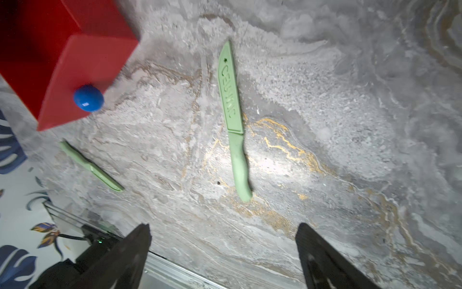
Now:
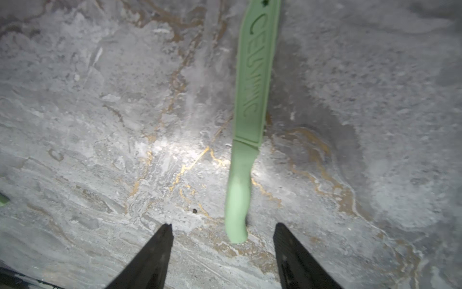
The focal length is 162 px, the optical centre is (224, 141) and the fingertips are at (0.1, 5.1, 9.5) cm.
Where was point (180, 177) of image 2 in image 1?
[206, 161]
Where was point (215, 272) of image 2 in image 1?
[241, 231]
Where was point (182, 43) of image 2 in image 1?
[193, 87]
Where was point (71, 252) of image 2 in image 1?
[155, 222]
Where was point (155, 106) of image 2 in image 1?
[186, 121]
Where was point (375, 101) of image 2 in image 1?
[302, 92]
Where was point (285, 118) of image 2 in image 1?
[254, 113]
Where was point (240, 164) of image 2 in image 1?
[233, 145]
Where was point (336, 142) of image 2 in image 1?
[289, 122]
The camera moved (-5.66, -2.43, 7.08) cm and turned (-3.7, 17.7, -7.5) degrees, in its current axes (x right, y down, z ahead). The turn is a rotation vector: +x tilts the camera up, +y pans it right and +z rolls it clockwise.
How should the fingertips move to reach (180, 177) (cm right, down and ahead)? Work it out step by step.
Match in image 1: (206, 161)
Lens distortion: small
Corrected for the turn = (206, 161) rotated by (3.7, -17.7, 7.5) degrees = (150, 146)
Disparity in y = 146 - 177 = -31 px
Pixels from centre = 146 - 141 = 5 px
Depth = (focal length * move down - pixels from centre * move ahead) / disparity = (162 * (-2.43) - 5 * 7.08) / (-31) = (-393.66 - 35.4) / (-31) = -429.06 / (-31) = 13.8 cm
Right of the camera ~ -3.7 cm
Down from the camera ~ 2.9 cm
From the fingertips = (right, down, depth) - fingertips = (-3.7, 2.9, 13.8) - (0.1, 5.1, 9.5) = (-3.8, -2.2, 4.3) cm
Would the fingertips close on that exact spot? no
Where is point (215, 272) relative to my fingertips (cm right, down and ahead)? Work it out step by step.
Match in image 1: (241, 231)
Lens distortion: small
Corrected for the turn = (241, 231) rotated by (3.7, -17.7, 7.5) degrees = (180, 218)
Disparity in y = 218 - 272 = -54 px
Pixels from centre = 218 - 141 = 77 px
Depth = (focal length * move down - pixels from centre * move ahead) / disparity = (162 * (-2.43) - 77 * 7.08) / (-54) = (-393.66 - 545.16) / (-54) = -938.82 / (-54) = 17.4 cm
Right of the camera ~ -0.9 cm
Down from the camera ~ 13.2 cm
From the fingertips = (right, down, depth) - fingertips = (-0.9, 13.2, 17.4) - (0.1, 5.1, 9.5) = (-1.0, 8.1, 7.9) cm
Would the fingertips close on that exact spot? no
